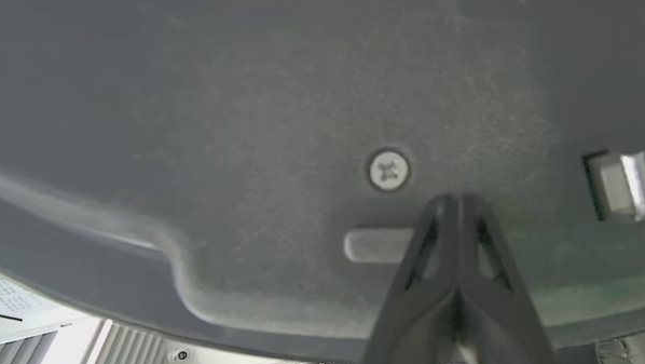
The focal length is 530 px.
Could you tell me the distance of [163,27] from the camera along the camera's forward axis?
0.159 meters

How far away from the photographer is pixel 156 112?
0.500 ft

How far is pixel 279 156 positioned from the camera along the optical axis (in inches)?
5.68

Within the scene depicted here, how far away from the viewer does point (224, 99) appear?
151 mm

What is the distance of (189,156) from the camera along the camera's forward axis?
14.8 cm

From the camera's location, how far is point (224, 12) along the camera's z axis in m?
0.158

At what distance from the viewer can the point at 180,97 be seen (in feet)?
0.501

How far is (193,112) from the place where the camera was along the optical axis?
0.496 feet

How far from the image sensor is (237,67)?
153 millimetres

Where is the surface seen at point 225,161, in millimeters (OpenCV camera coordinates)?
(-24, -5, 146)
